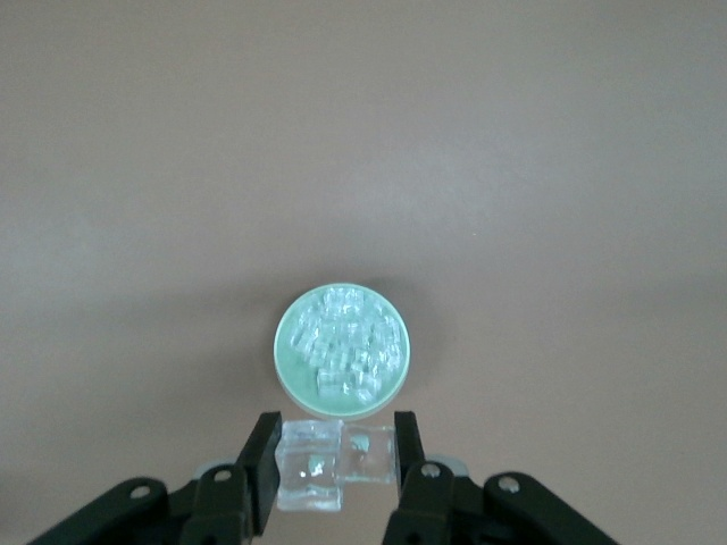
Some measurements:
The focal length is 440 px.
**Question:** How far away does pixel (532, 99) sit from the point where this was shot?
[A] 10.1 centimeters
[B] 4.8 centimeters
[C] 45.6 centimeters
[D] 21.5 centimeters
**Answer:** [C] 45.6 centimeters

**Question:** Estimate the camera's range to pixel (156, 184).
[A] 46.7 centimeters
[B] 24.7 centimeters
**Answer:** [A] 46.7 centimeters

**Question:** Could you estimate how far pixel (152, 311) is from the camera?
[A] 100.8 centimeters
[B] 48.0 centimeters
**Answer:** [B] 48.0 centimeters

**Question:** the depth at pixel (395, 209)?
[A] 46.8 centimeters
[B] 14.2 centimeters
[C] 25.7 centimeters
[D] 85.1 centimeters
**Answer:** [A] 46.8 centimeters

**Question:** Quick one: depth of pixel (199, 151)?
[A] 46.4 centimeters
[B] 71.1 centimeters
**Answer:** [A] 46.4 centimeters

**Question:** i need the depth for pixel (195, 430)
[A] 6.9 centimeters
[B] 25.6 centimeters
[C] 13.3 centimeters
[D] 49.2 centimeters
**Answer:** [D] 49.2 centimeters

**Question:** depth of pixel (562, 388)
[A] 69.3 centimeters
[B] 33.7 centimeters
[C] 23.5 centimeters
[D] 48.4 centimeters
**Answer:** [D] 48.4 centimeters

